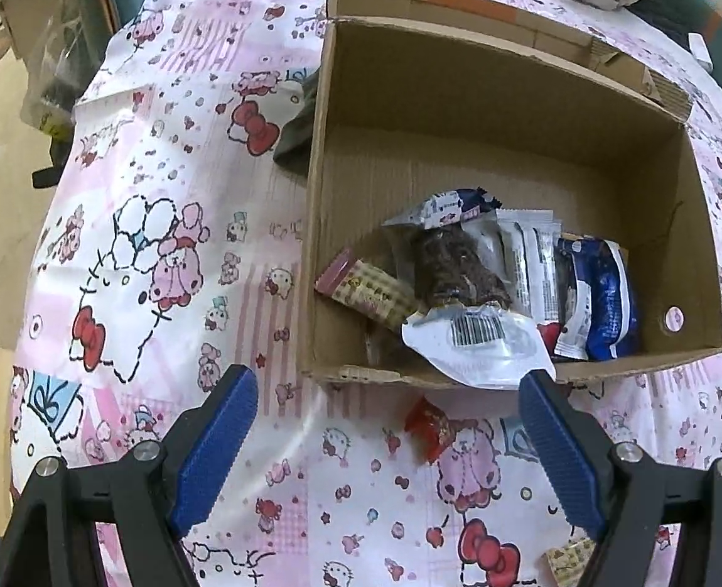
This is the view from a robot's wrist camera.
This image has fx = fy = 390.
- Distance, the open cardboard box at pixel (692, 219) to the white barcode pack at pixel (479, 347)?
A) 10.4 cm
B) 21.8 cm
C) 31.4 cm
D) 15.1 cm
- B
- What's the z-distance of point (605, 36) from the camera?
A) 54.6 cm
B) 8.5 cm
C) 15.8 cm
D) 29.4 cm
- A
- What's the distance from my viewpoint to the dark cloth at pixel (297, 131)?
A) 27.2 cm
B) 8.2 cm
C) 15.0 cm
- A
